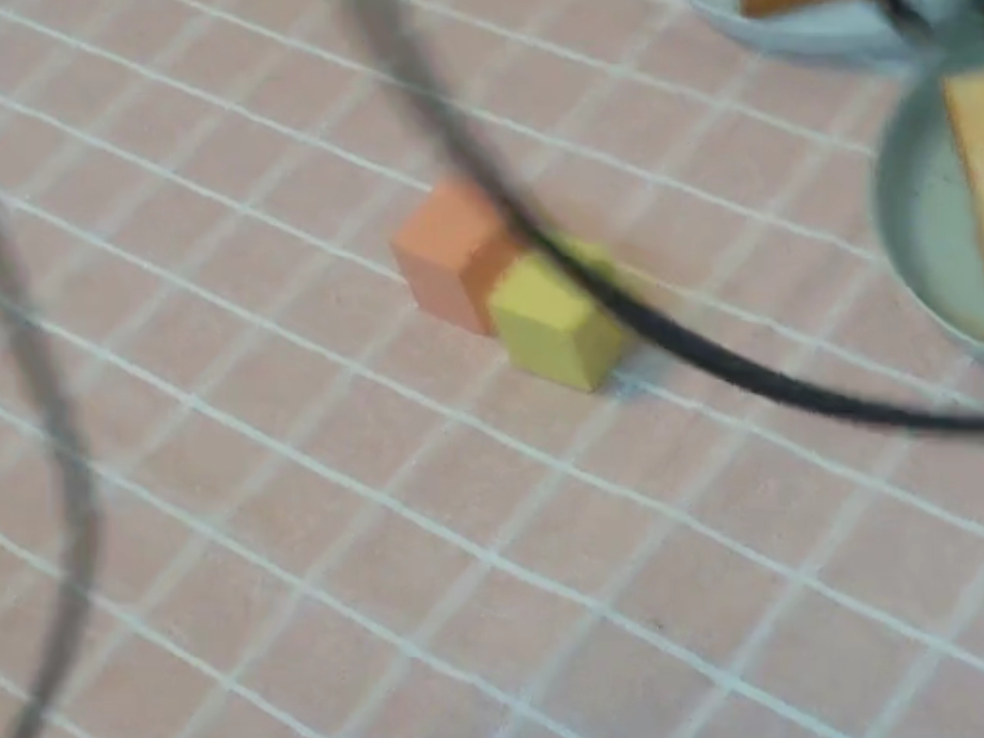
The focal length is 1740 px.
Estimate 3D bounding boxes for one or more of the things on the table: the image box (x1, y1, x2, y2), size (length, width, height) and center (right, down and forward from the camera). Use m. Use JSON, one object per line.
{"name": "orange block", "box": [391, 179, 520, 335], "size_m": [0.037, 0.034, 0.034], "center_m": [-0.009, -0.034, 0.628]}

